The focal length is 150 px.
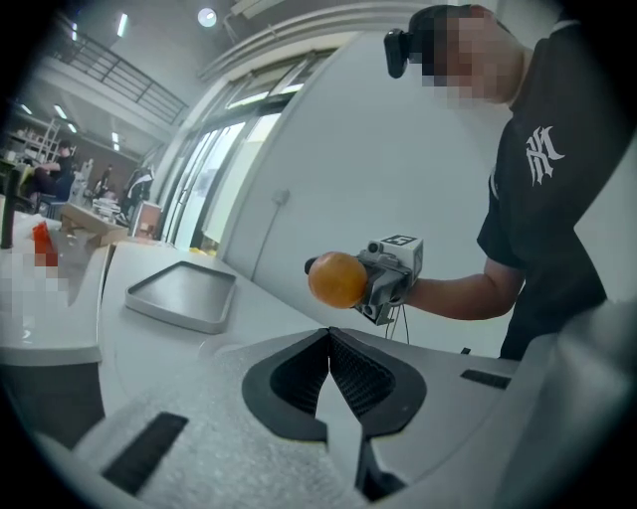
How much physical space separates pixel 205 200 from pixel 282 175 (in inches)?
52.00

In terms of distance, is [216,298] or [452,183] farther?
[452,183]

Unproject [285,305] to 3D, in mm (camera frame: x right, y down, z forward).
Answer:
(-154, 222, 619)

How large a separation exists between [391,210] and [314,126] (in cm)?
81.7

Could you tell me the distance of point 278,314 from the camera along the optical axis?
0.518 metres

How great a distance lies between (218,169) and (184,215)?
890 millimetres

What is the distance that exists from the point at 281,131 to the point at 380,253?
1266 mm

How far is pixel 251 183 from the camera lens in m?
0.951

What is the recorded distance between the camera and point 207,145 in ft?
5.938

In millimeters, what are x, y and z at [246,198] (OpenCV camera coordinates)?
(-520, -393, 950)

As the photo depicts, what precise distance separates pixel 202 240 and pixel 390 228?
6.341 feet

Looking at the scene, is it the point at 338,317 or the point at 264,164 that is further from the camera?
the point at 264,164

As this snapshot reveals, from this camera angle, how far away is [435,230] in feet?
1.951

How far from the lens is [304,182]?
2.735ft

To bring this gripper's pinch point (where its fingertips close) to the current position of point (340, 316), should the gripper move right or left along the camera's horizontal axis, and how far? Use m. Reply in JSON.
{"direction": "right", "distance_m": 0.087}

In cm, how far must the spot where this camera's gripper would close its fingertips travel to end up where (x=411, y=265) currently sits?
16.3

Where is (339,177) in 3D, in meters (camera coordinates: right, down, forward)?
(0.104, -0.424, 0.769)

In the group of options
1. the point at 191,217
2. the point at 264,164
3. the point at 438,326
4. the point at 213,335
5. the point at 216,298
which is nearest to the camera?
the point at 213,335

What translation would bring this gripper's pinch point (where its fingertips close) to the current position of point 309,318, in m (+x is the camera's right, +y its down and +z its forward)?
(-0.057, 0.210, 0.475)

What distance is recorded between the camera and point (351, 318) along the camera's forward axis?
0.664 meters

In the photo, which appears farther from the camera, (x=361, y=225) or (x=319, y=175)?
(x=319, y=175)

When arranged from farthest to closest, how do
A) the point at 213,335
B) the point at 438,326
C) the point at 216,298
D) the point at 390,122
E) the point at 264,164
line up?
1. the point at 264,164
2. the point at 390,122
3. the point at 438,326
4. the point at 216,298
5. the point at 213,335

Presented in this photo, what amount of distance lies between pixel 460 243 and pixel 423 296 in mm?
549

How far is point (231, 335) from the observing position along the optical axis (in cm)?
30.5

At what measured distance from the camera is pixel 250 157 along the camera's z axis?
4.782 feet

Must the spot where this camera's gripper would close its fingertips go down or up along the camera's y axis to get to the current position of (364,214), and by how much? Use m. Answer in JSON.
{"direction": "up", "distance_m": 0.251}

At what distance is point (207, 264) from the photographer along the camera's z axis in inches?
27.63
